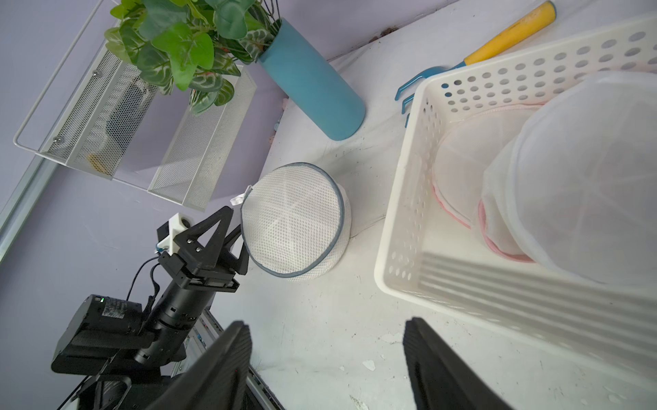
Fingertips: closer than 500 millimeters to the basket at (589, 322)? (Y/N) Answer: Y
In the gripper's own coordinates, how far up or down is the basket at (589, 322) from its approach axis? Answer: 89 millimeters down
